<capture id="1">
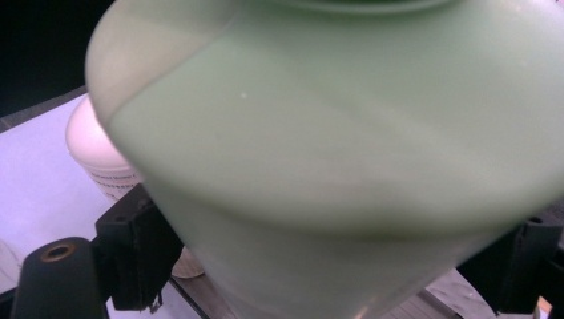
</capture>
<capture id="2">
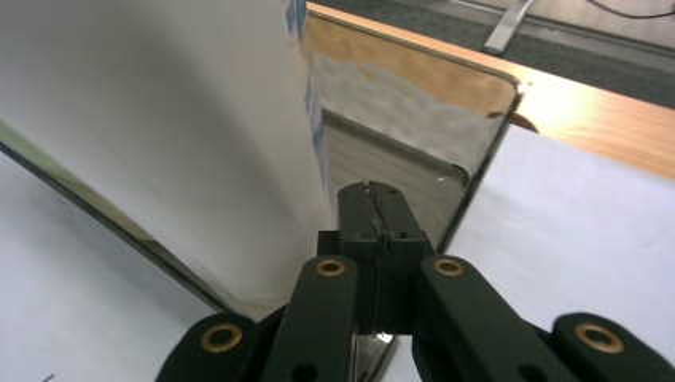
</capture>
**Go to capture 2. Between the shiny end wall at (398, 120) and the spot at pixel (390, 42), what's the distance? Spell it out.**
fifty-three millimetres

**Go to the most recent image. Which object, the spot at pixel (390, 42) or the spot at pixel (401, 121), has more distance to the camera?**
the spot at pixel (401, 121)

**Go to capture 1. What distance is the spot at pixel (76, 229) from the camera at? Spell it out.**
two hundred eighty-four millimetres

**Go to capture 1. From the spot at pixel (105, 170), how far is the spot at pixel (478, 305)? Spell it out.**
two hundred seventy-eight millimetres

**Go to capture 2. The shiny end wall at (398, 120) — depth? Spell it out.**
two hundred twenty-three millimetres

